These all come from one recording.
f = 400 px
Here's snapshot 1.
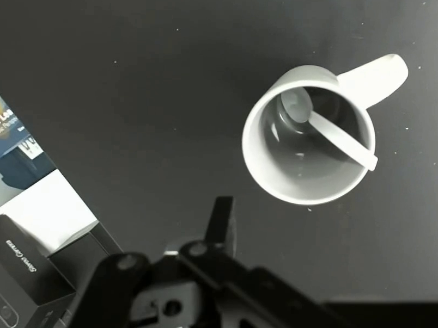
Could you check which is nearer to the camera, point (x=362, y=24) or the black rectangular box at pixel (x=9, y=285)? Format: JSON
{"answer": "point (x=362, y=24)"}

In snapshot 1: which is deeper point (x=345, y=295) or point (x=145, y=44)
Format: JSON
{"answer": "point (x=345, y=295)"}

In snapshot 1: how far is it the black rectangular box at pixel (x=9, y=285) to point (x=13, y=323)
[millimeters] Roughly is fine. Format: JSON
{"answer_mm": 56}

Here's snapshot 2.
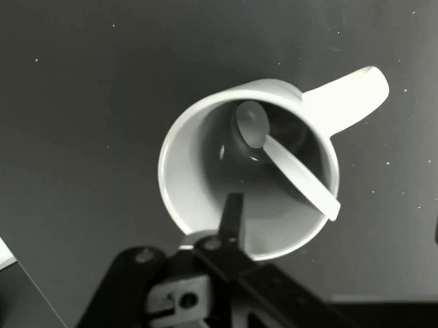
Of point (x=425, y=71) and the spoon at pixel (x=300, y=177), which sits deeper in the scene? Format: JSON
{"answer": "point (x=425, y=71)"}

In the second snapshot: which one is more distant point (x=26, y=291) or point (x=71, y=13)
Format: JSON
{"answer": "point (x=26, y=291)"}

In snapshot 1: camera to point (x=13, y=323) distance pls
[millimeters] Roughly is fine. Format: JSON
{"answer_mm": 648}

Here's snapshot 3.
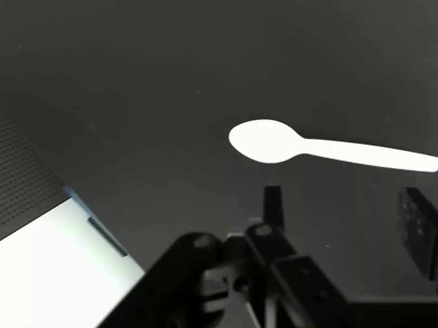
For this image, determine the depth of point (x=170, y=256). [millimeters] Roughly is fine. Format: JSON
{"answer_mm": 114}

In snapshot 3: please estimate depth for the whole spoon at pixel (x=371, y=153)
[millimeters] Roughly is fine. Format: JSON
{"answer_mm": 269}

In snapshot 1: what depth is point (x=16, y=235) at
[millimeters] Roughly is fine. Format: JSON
{"answer_mm": 734}

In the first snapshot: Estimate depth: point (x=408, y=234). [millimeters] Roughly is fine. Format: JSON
{"answer_mm": 396}

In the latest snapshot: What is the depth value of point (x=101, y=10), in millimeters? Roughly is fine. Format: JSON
{"answer_mm": 323}

